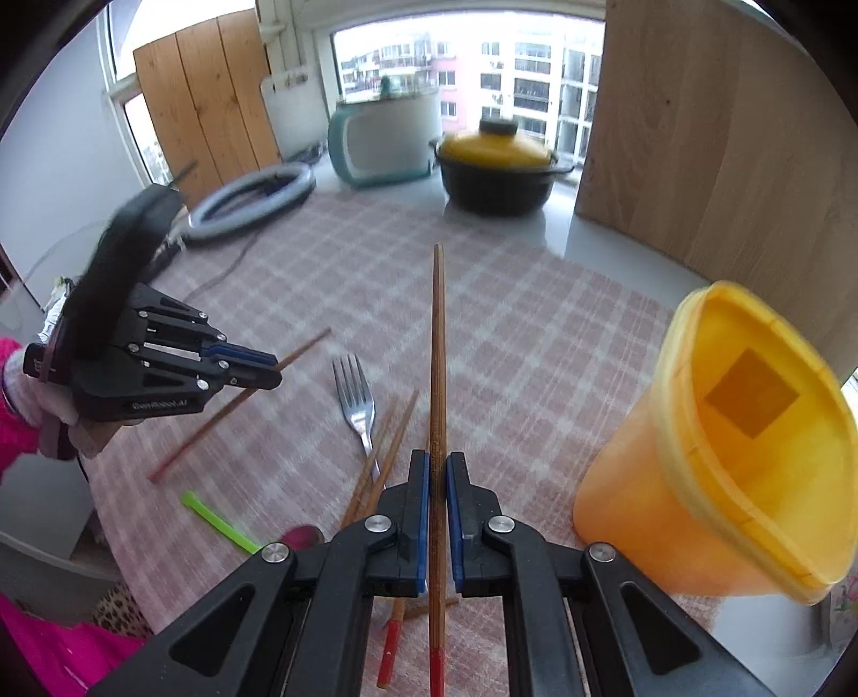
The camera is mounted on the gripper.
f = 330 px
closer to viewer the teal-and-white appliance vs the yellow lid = the yellow lid
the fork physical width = 2.5 cm
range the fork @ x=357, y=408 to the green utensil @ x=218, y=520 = 14.0 cm
